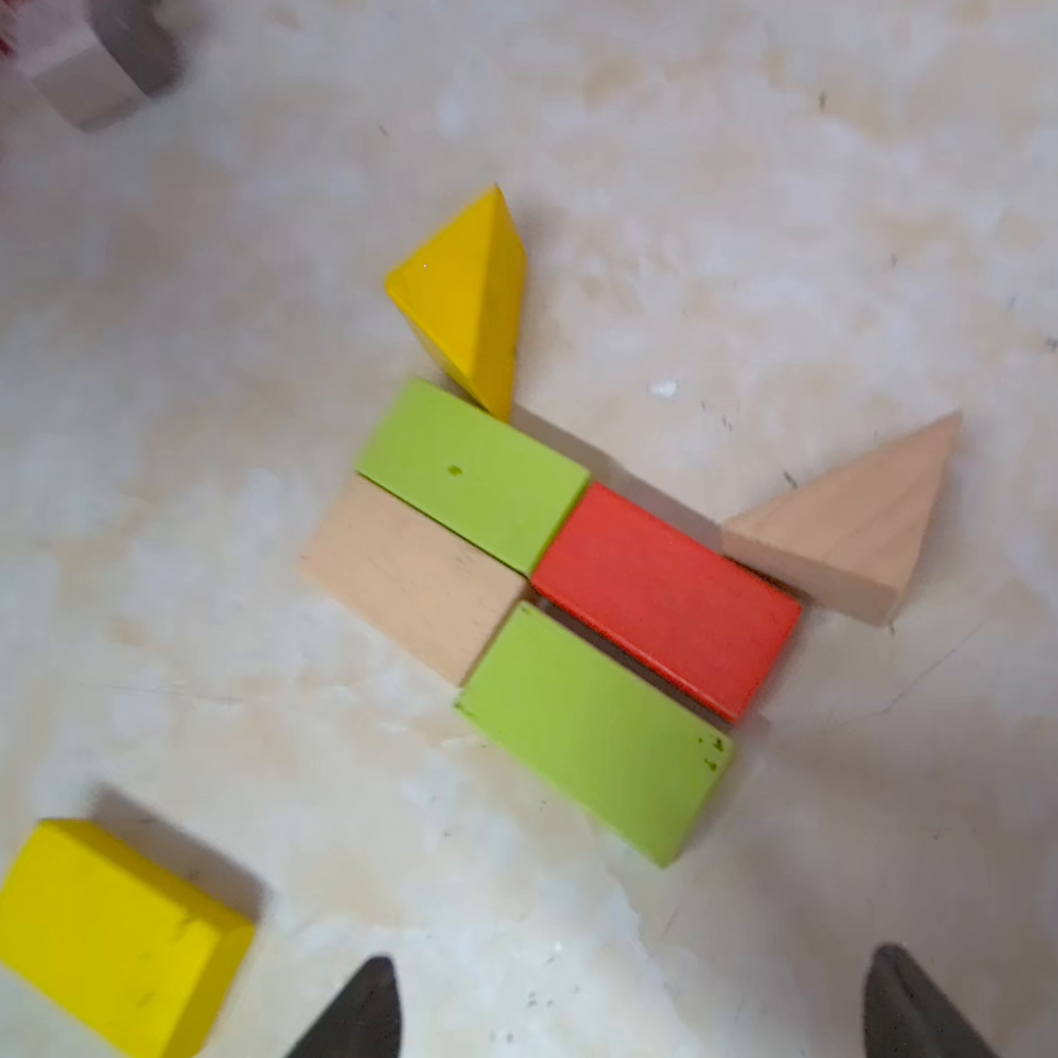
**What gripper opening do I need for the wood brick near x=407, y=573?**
Around 0.029 m

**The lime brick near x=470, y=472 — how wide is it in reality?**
Around 0.030 m

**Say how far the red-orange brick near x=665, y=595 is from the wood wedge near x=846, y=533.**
Around 0.043 m

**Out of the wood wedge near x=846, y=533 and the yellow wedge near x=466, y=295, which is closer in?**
The wood wedge

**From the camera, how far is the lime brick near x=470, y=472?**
Around 0.192 m

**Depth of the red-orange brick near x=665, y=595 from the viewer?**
Around 0.173 m

